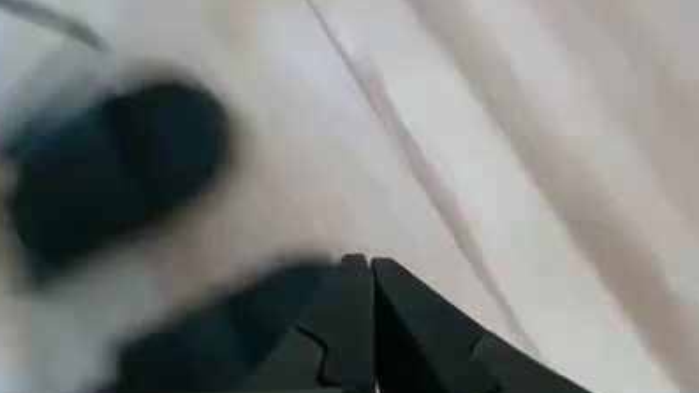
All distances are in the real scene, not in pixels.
| the point at x=557, y=163 distance from the point at x=242, y=96 | 170 millimetres |
| the point at x=224, y=97 → the point at x=451, y=150 length | 134 millimetres |
| range to the point at x=434, y=311 | 82 millimetres |
| lens-to-point at x=242, y=96 distance | 318 millimetres |
| the point at x=557, y=163 compared to the point at x=224, y=97, nearer | the point at x=557, y=163 |
| the point at x=451, y=150 z distance from camera | 275 millimetres |
| the point at x=388, y=180 distance from viewpoint | 287 millimetres |
| 3D dist the point at x=388, y=180 to the point at x=280, y=295 | 83 millimetres |
